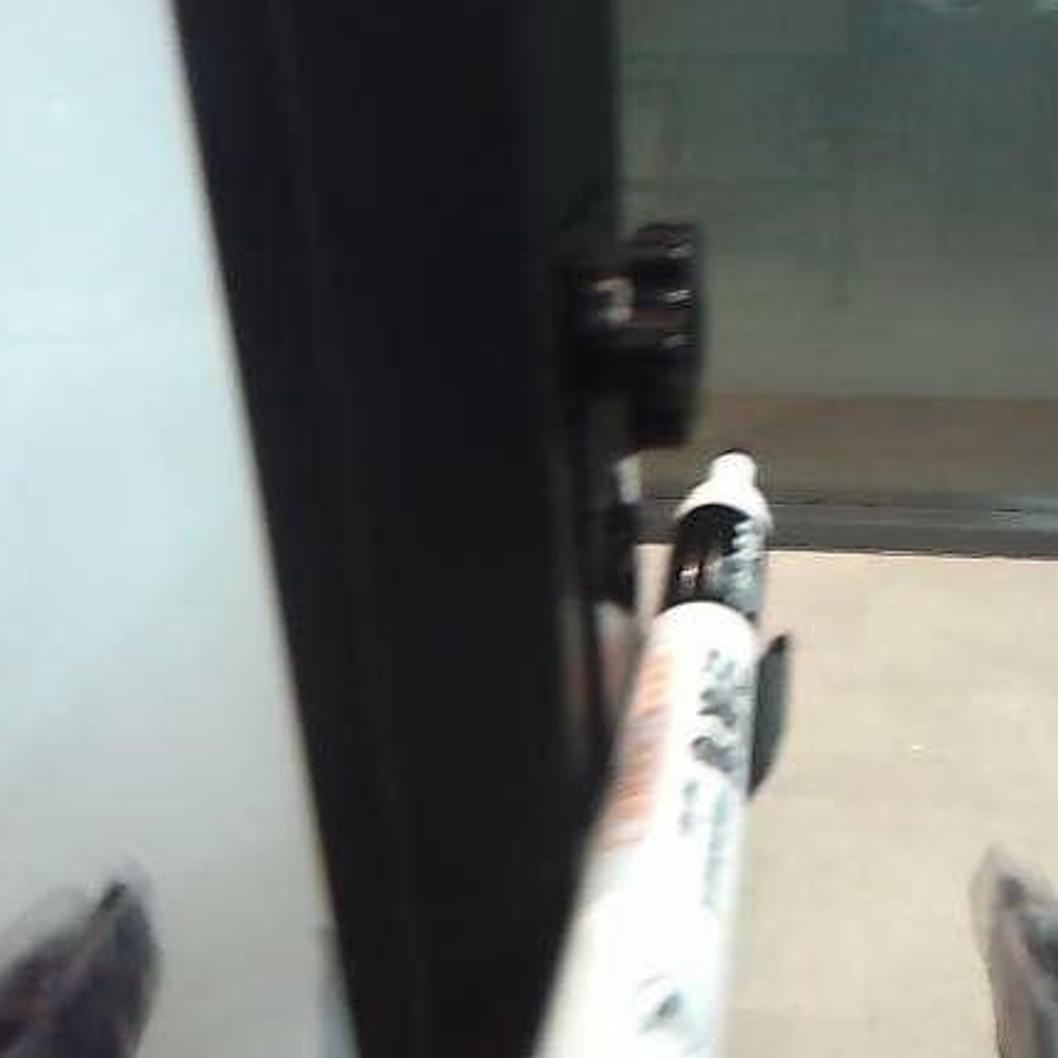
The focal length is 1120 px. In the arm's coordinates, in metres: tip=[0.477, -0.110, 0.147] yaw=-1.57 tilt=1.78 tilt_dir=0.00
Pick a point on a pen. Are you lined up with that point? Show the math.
Pen: at (682, 791)
Going straight down, the gripper lands at: (569, 959)
Offset right in the picture ≈ 0.010 m
Offset up in the picture ≈ 0.019 m
Picture right, in the arm's axes = (cos(yaw), sin(yaw)) = (cos(-1.57), sin(-1.57)) = (0.001, -1.000)
Picture up, in the arm's axes = (-sin(yaw), cos(yaw)) = (1.000, 0.001)
Move = offset right * picture right + offset up * picture up = 0.010 * (0.001, -1.000) + 0.019 * (1.000, 0.001) = (0.019, -0.010) m
Goal = tip + move = (0.477, -0.110) + (0.019, -0.010) = (0.496, -0.120) m
Distance to move = sqrt(0.019^2 + (-0.010)^2) = 0.021 m
Lined up (within 0.02 m)? 0.021 >= 0.02, so no
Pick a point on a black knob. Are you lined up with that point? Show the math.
Black knob: at (645, 330)
Going straight down, the gripper lands at: (569, 959)
Offset right in the picture ≈ 0.007 m
Offset up in the picture ≈ 0.022 m
Picture right, in the arm's axes = (cos(yaw), sin(yaw)) = (cos(-1.57), sin(-1.57)) = (0.001, -1.000)
Picture up, in the arm's axes = (-sin(yaw), cos(yaw)) = (1.000, 0.001)
Move = offset right * picture right + offset up * picture up = 0.007 * (0.001, -1.000) + 0.022 * (1.000, 0.001) = (0.022, -0.007) m
Goal = tip + move = (0.477, -0.110) + (0.022, -0.007) = (0.499, -0.117) m
Distance to move = sqrt(0.022^2 + (-0.007)^2) = 0.023 m
Lined up (within 0.02 m)? 0.023 >= 0.02, so no
